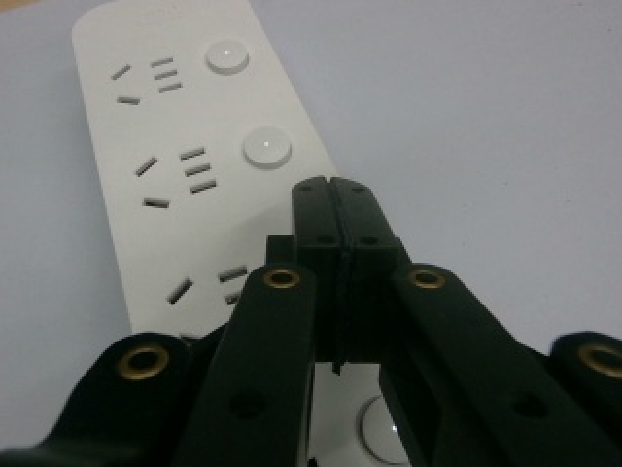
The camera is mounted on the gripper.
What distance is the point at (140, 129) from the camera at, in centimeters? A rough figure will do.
Close to 13 centimeters.
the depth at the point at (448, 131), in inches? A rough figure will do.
Approximately 7 inches.
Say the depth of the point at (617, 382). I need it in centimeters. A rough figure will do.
It's about 6 centimeters away.
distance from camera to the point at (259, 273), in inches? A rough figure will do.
It's 3 inches away.
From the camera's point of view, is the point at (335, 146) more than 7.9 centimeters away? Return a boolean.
True
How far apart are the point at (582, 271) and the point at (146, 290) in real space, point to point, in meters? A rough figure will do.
Straight line: 0.14 meters.
